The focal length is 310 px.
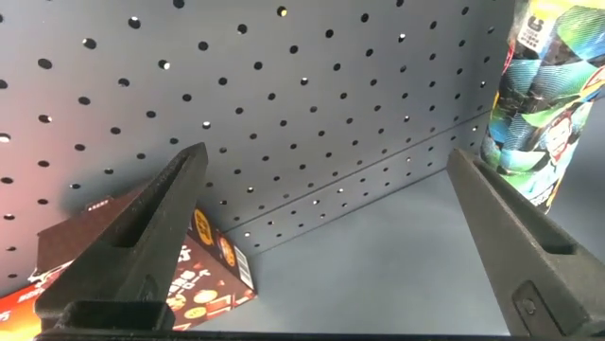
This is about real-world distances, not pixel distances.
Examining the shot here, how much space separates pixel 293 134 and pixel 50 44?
0.153 meters

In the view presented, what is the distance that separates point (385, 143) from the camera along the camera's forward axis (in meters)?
0.287

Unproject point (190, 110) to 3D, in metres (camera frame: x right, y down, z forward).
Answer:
(-0.073, -0.041, 0.200)

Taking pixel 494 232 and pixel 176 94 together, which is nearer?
pixel 494 232

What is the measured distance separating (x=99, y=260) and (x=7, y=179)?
0.576ft

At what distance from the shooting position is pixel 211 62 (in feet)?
0.605

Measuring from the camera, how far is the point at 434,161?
1.079 ft

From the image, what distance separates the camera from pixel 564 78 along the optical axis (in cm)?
16.7

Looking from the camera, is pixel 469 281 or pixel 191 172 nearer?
pixel 191 172

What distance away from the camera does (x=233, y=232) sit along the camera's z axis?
295 millimetres

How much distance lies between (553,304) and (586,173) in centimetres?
29.5

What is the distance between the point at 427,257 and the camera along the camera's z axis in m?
0.282

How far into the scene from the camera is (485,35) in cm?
24.2

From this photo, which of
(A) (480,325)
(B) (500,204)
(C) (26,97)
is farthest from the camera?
(A) (480,325)

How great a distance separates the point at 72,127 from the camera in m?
0.180

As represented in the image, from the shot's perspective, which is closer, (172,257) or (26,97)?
(172,257)

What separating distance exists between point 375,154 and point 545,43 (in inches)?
6.05

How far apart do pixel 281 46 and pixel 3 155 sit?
17.5 cm

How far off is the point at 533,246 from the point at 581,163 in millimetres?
297

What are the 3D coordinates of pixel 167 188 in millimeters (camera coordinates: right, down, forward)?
(-44, 5, 101)

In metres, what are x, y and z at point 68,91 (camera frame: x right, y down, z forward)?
(-0.128, -0.045, 0.167)

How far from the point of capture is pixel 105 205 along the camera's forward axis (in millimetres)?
213

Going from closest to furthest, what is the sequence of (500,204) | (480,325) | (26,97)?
(500,204), (26,97), (480,325)
